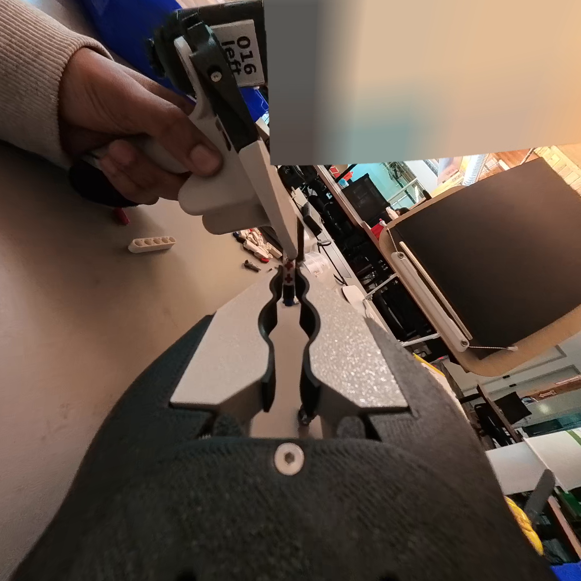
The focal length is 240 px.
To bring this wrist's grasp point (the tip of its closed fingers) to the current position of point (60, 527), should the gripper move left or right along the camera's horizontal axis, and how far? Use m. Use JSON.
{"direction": "left", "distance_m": 0.041}

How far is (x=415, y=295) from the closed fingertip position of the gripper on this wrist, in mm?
400

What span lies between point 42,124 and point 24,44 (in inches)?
1.26

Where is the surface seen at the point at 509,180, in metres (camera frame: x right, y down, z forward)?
(0.464, -0.234, 0.517)

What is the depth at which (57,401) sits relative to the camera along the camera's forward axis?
0.346 ft

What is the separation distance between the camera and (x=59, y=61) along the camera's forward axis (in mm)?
119

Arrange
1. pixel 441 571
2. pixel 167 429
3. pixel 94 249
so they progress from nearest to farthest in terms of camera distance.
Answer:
1. pixel 441 571
2. pixel 167 429
3. pixel 94 249

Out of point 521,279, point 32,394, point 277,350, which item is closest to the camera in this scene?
point 32,394

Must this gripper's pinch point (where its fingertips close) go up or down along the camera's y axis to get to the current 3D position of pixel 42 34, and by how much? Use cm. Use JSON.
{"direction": "up", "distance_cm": 10.8}

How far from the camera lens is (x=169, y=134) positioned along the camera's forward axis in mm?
133

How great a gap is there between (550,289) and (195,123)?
23.83 inches

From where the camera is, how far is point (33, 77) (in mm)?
118

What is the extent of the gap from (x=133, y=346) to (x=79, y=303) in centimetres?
3.6

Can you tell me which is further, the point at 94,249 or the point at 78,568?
the point at 94,249

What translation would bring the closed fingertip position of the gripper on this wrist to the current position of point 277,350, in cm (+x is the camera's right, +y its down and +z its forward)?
(-1.4, 7.5, 9.3)

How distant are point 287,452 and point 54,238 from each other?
0.576ft

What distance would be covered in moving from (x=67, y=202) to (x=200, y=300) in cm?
10.6

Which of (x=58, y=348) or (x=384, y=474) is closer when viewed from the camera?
(x=384, y=474)

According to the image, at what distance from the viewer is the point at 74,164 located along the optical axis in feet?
0.516

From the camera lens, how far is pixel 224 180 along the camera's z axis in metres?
0.140

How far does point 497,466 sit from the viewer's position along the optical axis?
0.484 m

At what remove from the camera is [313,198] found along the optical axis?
2241 millimetres

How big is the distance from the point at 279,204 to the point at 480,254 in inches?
19.36

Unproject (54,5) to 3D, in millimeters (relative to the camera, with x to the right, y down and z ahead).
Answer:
(-273, -331, 282)

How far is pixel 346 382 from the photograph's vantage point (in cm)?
7.0

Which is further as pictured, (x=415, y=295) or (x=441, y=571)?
(x=415, y=295)

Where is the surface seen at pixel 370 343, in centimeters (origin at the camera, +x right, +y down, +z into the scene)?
(2.7, 1.8, 8.3)
